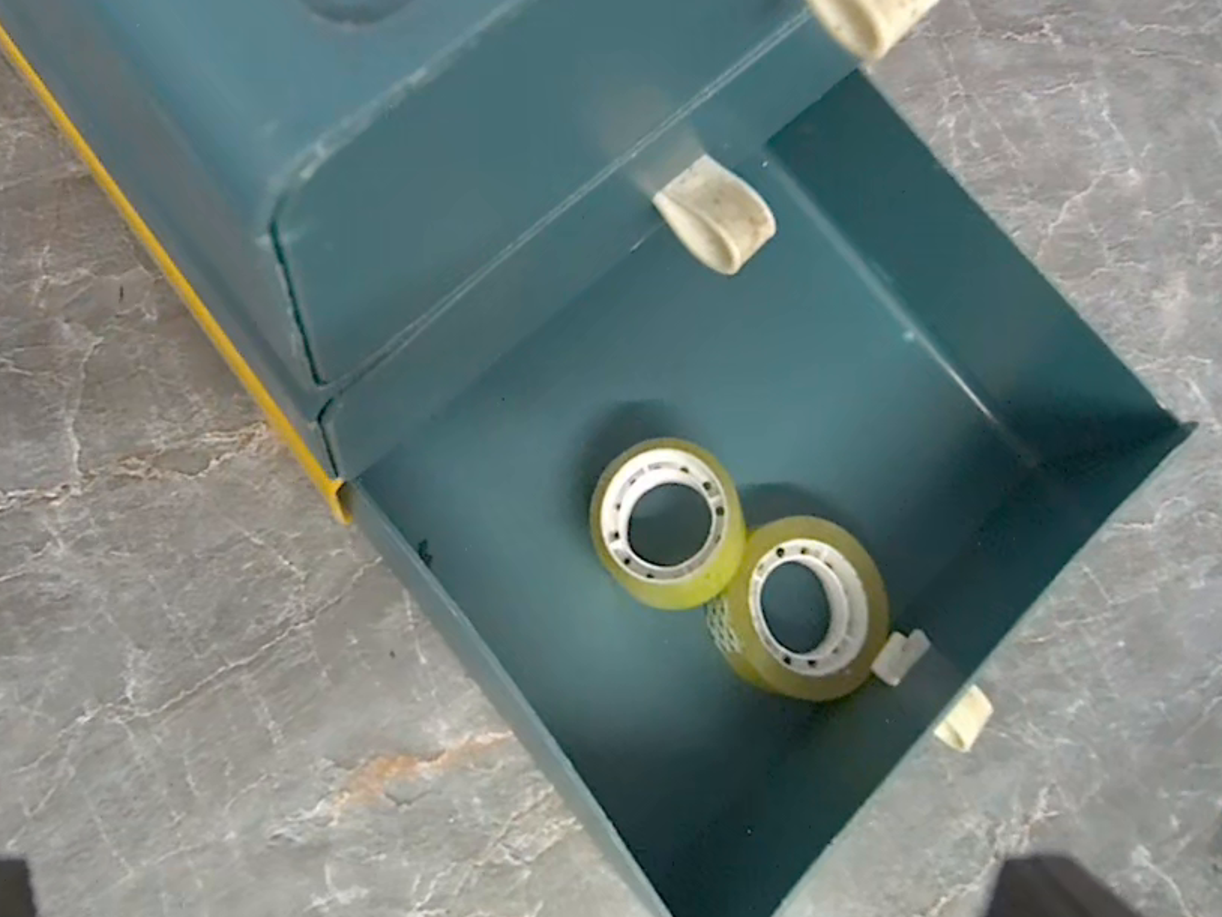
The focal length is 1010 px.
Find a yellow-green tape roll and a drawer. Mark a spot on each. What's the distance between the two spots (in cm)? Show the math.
Yellow-green tape roll: at (814, 673), depth ≈ 28.9 cm
Drawer: at (904, 398), depth ≈ 32.8 cm
Offset across the image ≈ 8.2 cm
Depth offset = 32.8 − 28.9 = 3.9 cm
Total distance = √(offset across the image² + depth offset²) = √(8.2² + 3.9²) = 9.1 cm
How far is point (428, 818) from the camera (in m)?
0.281
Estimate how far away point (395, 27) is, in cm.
9.1
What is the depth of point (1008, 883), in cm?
9.2
